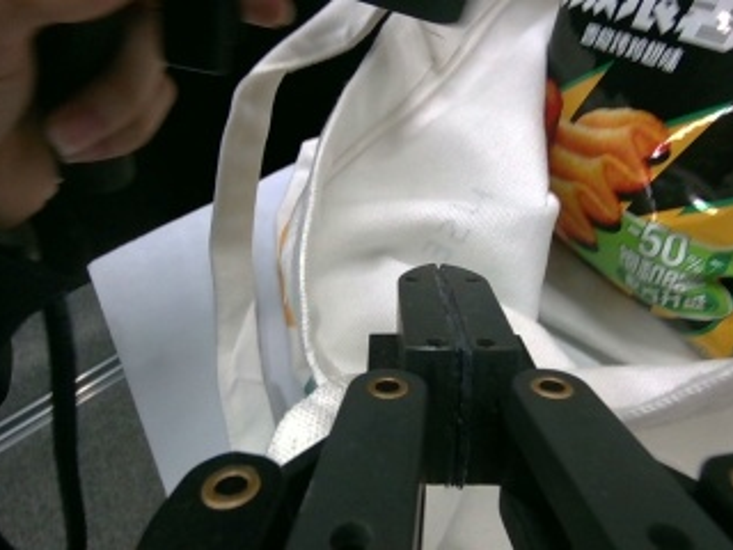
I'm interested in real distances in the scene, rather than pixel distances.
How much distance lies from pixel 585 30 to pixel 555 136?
4.0cm

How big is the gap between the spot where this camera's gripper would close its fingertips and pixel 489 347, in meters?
0.03

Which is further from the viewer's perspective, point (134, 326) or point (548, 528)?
point (134, 326)

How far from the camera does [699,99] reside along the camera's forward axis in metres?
0.15

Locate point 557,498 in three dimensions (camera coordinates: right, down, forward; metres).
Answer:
(0.022, 0.025, 0.055)

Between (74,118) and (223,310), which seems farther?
(223,310)

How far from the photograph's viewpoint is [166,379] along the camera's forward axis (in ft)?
0.84

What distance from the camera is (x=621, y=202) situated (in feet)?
0.57

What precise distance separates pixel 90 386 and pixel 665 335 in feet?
4.18

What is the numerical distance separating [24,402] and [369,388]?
4.665 feet

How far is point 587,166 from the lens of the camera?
0.606 feet

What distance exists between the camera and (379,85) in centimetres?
19.9

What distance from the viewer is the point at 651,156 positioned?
16.6 cm

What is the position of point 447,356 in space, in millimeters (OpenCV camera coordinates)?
(13, 13, 79)

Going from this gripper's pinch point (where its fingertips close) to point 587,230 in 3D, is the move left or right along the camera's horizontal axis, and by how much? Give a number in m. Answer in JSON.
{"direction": "right", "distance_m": 0.072}

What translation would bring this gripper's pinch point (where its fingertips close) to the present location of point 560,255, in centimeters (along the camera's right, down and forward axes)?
(7.9, -1.6, 12.5)

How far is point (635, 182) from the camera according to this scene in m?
0.17

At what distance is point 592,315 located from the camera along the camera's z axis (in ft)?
0.70

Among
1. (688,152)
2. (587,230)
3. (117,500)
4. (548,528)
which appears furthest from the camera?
(117,500)

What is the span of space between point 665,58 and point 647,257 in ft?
0.22

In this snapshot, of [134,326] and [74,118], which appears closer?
[74,118]

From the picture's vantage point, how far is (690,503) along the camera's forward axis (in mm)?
48

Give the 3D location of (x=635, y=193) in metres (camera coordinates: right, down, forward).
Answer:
(0.096, -0.029, 0.171)

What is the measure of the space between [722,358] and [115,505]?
1.08 m

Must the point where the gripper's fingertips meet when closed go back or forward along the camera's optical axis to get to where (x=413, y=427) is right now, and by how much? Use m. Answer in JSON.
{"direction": "back", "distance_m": 0.049}

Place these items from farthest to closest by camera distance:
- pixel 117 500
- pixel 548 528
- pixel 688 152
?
pixel 117 500 > pixel 688 152 > pixel 548 528
